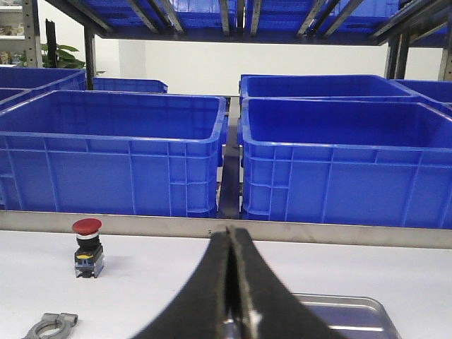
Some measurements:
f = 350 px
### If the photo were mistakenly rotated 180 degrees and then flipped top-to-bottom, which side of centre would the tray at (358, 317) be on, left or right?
left

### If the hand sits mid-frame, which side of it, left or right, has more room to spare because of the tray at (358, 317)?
left

